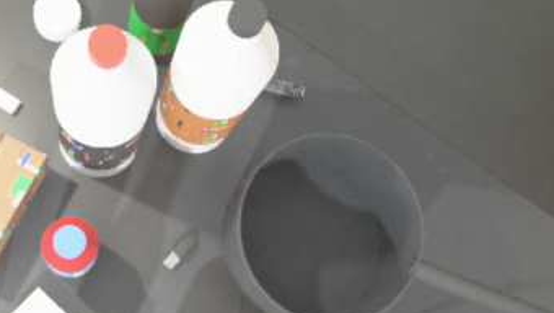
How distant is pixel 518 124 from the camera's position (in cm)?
202.6

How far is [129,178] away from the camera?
868 millimetres

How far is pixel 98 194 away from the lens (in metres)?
0.855

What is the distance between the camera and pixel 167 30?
2.601 ft

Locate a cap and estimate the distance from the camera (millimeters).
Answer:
(57, 15), 860 millimeters

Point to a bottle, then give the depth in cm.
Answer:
[215,72], 65.2 cm

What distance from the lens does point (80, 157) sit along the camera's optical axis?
0.775 meters

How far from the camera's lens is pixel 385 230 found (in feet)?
2.967

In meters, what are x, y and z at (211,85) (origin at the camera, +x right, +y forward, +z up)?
(-0.057, 0.663, 0.061)

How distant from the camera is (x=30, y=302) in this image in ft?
2.603

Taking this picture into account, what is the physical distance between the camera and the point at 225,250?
33.37 inches

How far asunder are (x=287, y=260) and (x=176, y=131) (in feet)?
0.652

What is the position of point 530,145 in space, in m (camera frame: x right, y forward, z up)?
(0.649, 2.021, 0.027)
